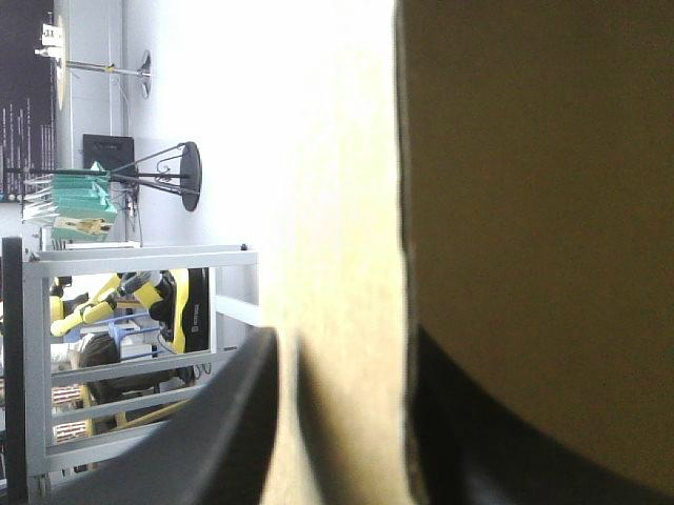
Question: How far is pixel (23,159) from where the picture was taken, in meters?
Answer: about 3.402 meters

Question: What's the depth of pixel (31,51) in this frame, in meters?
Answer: about 3.414 meters

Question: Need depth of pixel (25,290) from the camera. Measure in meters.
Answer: about 1.178 meters

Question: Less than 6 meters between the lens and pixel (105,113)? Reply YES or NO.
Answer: YES

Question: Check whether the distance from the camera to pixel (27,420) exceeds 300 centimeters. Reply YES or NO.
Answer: NO

